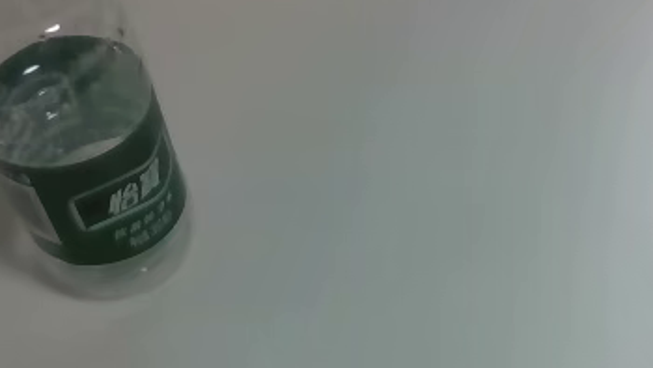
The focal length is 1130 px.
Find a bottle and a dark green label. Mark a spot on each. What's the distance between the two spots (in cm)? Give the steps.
Bottle: at (34, 45), depth ≈ 30.5 cm
Dark green label: at (60, 101), depth ≈ 31.0 cm
Gap in the image plane ≈ 1.5 cm
Depth gap = 31.0 − 30.5 = 0.5 cm
Straight-line distance = √(gap in the image plane² + depth gap²) = √(1.5² + 0.5²) = 1.6 cm
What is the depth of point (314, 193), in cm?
40.8
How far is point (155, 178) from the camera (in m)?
0.348
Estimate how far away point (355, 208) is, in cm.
40.4
